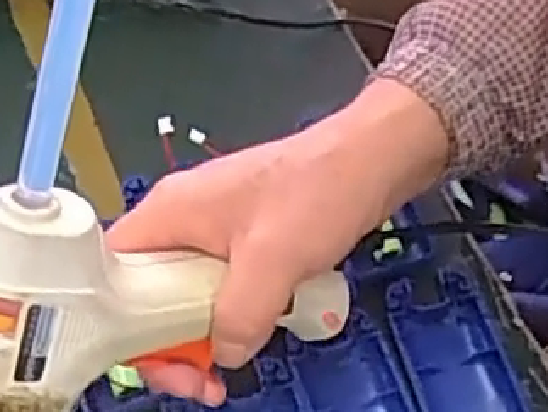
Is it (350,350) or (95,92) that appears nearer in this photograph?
(350,350)

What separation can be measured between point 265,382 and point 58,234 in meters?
0.154

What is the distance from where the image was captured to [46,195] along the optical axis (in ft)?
1.082

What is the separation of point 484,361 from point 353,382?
0.061 meters

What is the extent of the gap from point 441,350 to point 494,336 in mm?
25

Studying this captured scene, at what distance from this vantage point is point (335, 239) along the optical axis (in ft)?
1.154

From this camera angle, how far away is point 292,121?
60.0cm

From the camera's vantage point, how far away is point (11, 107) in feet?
1.766

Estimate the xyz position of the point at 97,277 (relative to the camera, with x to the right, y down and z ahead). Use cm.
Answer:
(-6.0, 2.4, 33.5)

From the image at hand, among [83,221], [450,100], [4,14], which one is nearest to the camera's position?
[83,221]

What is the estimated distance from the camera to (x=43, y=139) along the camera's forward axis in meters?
0.331

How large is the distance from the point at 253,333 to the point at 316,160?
6.5 cm

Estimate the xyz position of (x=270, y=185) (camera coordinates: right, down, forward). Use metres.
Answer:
(-0.001, -0.007, 0.351)

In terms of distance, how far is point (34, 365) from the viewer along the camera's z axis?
34.5 cm

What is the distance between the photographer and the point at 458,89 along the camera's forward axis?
0.379m

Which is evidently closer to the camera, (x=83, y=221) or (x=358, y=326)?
(x=83, y=221)

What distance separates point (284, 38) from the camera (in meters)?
0.562

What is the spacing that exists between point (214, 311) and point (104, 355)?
1.67 inches

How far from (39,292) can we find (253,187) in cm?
8.3

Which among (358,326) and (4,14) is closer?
(358,326)

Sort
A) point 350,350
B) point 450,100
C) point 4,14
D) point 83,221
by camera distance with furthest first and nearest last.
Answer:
point 4,14
point 350,350
point 450,100
point 83,221

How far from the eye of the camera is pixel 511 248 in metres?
0.768

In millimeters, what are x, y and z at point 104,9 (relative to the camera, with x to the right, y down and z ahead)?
(-94, -109, 552)
